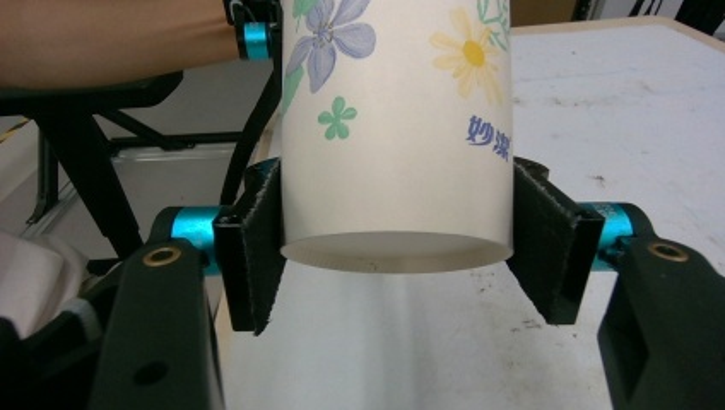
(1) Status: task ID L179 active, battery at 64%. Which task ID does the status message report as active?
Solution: L179
(2) Which sits in front relative to the camera, the point at (101, 110) or the point at (240, 357)? Answer in a sentence.
Solution: Weighing the point at (101, 110) against the point at (240, 357) for camera distance, the nearer is the point at (240, 357).
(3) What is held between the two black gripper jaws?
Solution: A flower-patterned paper cup
(4) Which is nearer to the camera, would you say: the point at (141, 103) or the point at (373, 108)? Answer in a sentence.
Solution: Between the point at (141, 103) and the point at (373, 108), the lens is nearest to the point at (373, 108).
(5) the cup wall near (397, 128) further than 3 cm from cam
Solution: yes
(6) More than 100 cm between the camera and the point at (103, 228)?
Solution: no
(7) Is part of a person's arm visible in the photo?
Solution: Yes, a bare forearm is visible at the upper left.
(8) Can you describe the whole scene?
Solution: A gripper with black jaws and shiny blue parts holds a white paper cup decorated with flowers above a pale, marked tabletop. A person's bare forearm reaches in from the upper left, with dark furniture legs below it.
